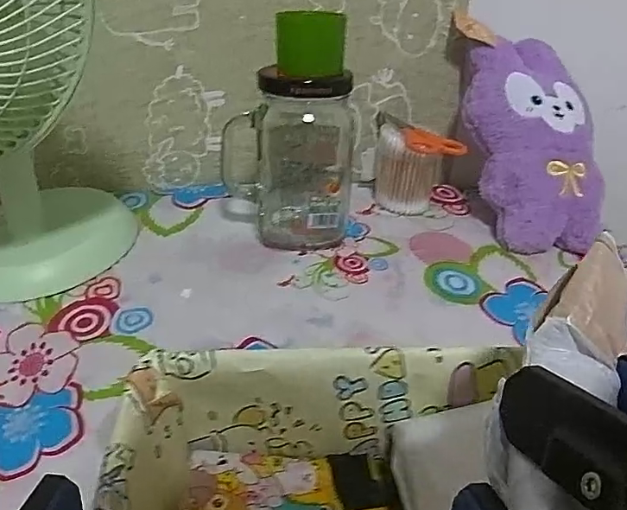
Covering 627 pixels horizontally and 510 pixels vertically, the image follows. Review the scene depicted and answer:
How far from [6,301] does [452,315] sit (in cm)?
33.3

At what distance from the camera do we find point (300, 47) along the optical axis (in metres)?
0.363

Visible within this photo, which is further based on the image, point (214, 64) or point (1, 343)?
point (214, 64)

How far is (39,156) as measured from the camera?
49.3 cm

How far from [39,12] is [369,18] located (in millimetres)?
324

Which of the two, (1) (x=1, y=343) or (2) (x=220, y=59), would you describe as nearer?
(1) (x=1, y=343)

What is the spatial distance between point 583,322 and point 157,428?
136 millimetres

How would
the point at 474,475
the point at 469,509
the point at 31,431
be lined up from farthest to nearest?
the point at 31,431
the point at 474,475
the point at 469,509

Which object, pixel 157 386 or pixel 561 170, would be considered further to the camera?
pixel 561 170

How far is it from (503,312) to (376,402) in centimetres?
22.3

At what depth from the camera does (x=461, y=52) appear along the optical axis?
509mm

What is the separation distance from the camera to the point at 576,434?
8.6 centimetres

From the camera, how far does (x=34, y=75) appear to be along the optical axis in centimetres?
26.9

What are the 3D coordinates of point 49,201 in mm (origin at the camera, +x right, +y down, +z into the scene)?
(-240, -56, 447)

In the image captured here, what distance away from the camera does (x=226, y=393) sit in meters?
0.181

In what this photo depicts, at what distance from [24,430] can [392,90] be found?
0.448 m

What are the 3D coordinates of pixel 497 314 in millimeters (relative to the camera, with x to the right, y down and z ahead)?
(136, 40, 373)

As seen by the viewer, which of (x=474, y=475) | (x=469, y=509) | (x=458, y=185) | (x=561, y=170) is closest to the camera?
(x=469, y=509)

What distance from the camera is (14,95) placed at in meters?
0.266

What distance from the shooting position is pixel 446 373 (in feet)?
0.610

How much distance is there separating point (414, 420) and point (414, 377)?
16mm

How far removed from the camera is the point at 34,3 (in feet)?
0.793

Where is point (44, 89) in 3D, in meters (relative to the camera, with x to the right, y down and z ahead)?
(-0.158, -0.106, 0.282)
